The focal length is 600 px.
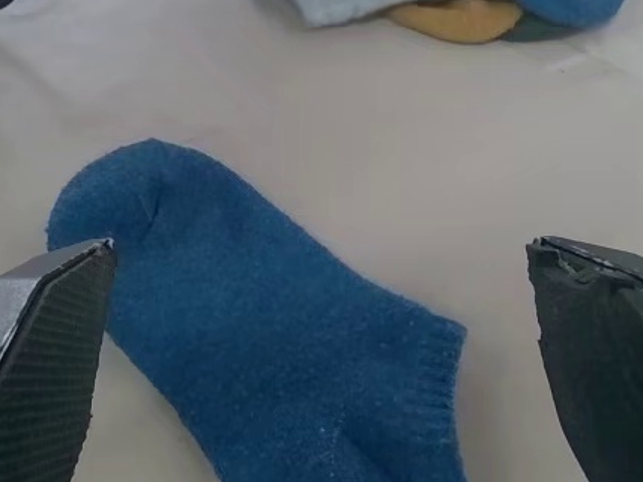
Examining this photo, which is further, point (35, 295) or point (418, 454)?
point (418, 454)

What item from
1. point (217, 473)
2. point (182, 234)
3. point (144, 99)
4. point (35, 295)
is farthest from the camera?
point (144, 99)

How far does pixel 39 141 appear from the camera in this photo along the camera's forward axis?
0.26 metres

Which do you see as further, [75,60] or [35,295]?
[75,60]

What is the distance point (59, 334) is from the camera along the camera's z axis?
2.95 inches

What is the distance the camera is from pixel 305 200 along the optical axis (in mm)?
245

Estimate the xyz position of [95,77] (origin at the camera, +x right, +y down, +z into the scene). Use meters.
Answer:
(-0.115, -0.083, 0.286)

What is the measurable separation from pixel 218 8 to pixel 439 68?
129mm

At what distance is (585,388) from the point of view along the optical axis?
0.09 m

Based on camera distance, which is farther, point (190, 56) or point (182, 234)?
point (190, 56)

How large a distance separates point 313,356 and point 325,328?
12 millimetres

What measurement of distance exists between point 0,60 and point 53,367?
0.909 ft

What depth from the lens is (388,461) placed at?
175 millimetres

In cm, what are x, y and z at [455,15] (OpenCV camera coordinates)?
(7.3, -12.2, 31.9)

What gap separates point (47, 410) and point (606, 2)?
35.2 cm

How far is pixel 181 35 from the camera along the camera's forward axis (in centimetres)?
30.9

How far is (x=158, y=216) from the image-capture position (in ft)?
0.72

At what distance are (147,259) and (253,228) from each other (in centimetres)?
4.0

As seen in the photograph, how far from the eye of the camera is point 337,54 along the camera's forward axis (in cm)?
30.8

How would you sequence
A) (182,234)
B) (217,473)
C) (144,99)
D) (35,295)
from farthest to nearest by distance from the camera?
1. (144,99)
2. (182,234)
3. (217,473)
4. (35,295)

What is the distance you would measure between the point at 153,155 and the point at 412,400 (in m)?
0.13

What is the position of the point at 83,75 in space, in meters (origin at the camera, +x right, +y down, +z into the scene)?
(-0.121, -0.084, 0.285)

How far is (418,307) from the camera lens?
20.8cm
